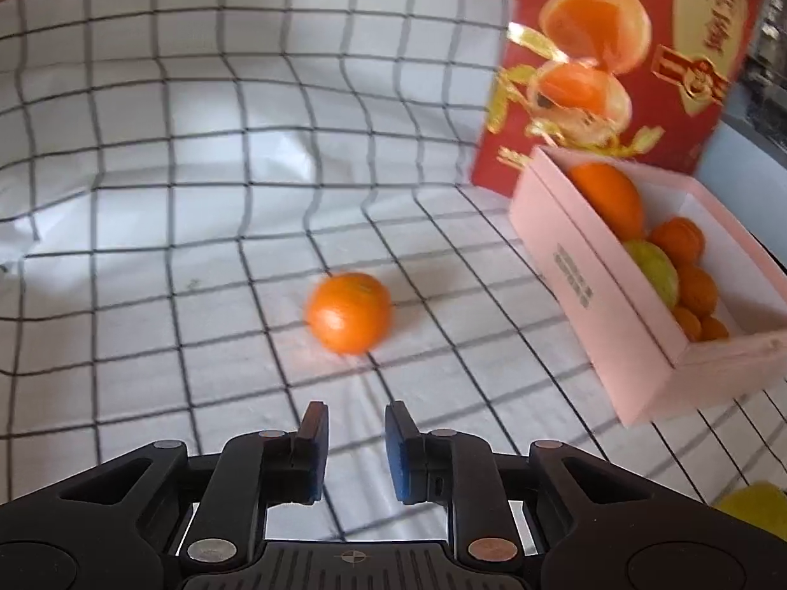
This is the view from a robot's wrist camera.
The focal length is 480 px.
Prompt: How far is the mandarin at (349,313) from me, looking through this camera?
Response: 23.3 centimeters

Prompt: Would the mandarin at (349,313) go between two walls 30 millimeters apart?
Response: No

